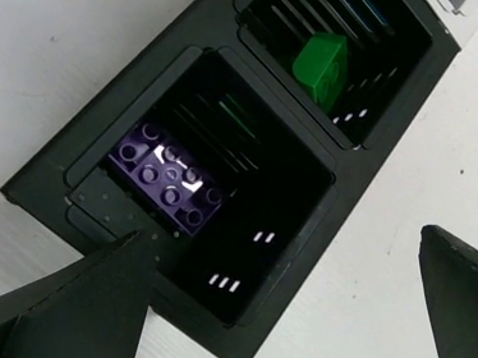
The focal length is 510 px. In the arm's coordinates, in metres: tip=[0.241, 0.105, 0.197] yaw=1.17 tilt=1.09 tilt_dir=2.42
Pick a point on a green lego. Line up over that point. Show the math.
Green lego: at (320, 68)
Going straight down, the gripper lands at: (145, 242)
Error right in the image ≈ 0.067 m
Error up in the image ≈ 0.089 m
Image right, in the arm's axes = (cos(yaw), sin(yaw)) = (cos(1.17), sin(1.17)) = (0.390, 0.921)
Image up, in the arm's axes = (-sin(yaw), cos(yaw)) = (-0.921, 0.390)
Move = error right × image right + error up × image up = 0.067 × (0.390, 0.921) + 0.089 × (-0.921, 0.390) = (-0.056, 0.096) m
New position = tip + move = (0.241, 0.105) + (-0.056, 0.096) = (0.185, 0.201) m
Length of the move = √((-0.056)² + 0.096²) = 0.111 m
Lined up before moving (within 0.02 m)? 0.111 ≥ 0.02, so no
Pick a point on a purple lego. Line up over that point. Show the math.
Purple lego: at (168, 177)
Going straight down, the gripper lands at: (145, 242)
Error right in the image ≈ 0.001 m
Error up in the image ≈ 0.033 m
Image right, in the arm's axes = (cos(yaw), sin(yaw)) = (cos(1.17), sin(1.17)) = (0.390, 0.921)
Image up, in the arm's axes = (-sin(yaw), cos(yaw)) = (-0.921, 0.390)
Move = error right × image right + error up × image up = 0.001 × (0.390, 0.921) + 0.033 × (-0.921, 0.390) = (-0.030, 0.014) m
New position = tip + move = (0.241, 0.105) + (-0.030, 0.014) = (0.211, 0.119) m
Length of the move = √((-0.030)² + 0.014²) = 0.033 m
Lined up before moving (within 0.02 m)? 0.033 ≥ 0.02, so no
